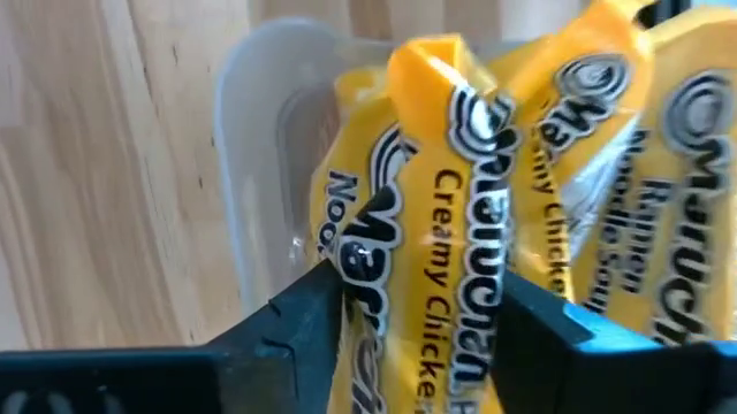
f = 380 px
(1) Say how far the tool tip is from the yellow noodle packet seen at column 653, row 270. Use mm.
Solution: approx 77 millimetres
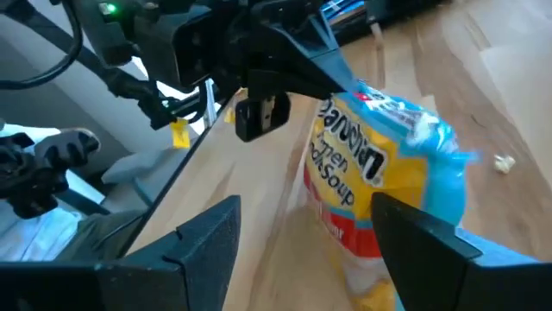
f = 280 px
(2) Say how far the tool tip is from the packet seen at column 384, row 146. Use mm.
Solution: approx 38 millimetres
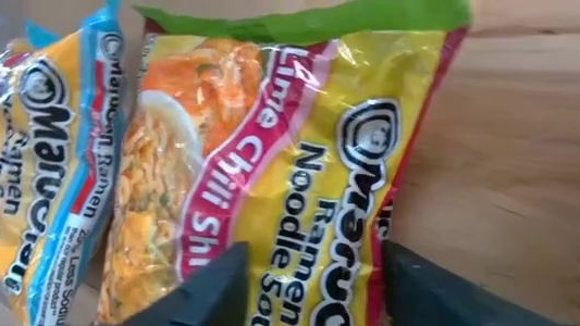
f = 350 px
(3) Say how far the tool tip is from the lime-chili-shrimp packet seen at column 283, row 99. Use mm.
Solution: approx 48 millimetres
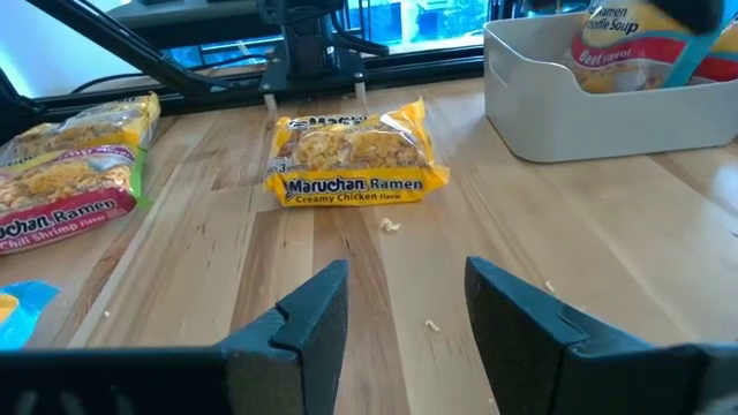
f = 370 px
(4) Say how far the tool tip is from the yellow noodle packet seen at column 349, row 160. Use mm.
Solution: approx 162 millimetres
